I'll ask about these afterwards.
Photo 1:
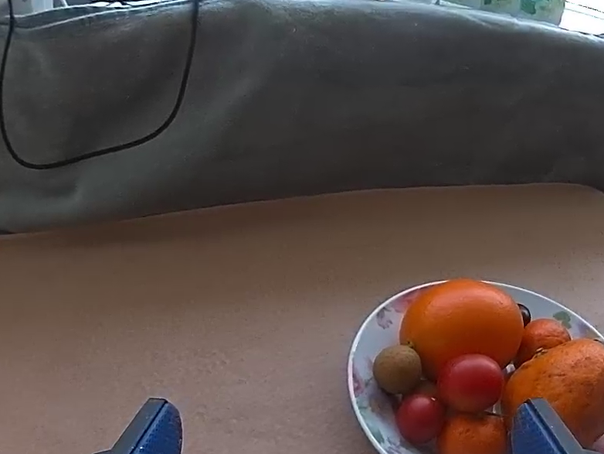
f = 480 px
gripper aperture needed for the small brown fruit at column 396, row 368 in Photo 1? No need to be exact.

3 centimeters

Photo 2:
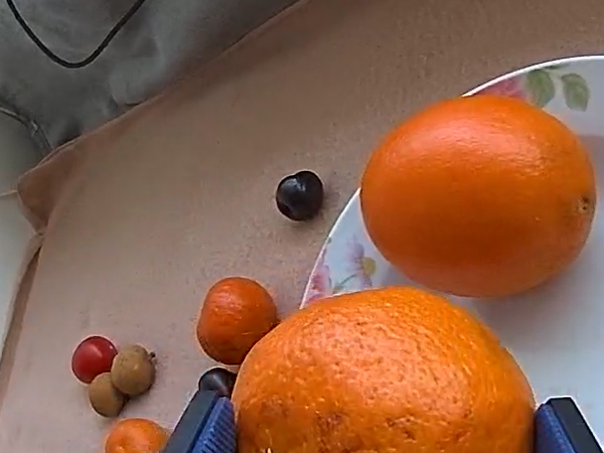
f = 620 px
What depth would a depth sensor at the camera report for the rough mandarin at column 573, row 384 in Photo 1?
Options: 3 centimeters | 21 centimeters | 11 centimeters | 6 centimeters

21 centimeters

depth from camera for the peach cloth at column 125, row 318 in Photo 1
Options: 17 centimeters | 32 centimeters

32 centimeters

